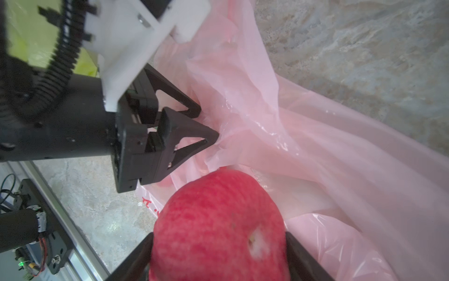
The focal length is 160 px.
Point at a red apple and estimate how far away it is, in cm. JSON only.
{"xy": [220, 228], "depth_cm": 6.7}
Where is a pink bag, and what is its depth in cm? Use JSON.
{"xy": [395, 205], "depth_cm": 14.8}
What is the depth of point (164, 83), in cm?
16.7
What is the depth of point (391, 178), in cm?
14.9
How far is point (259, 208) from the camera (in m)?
0.080
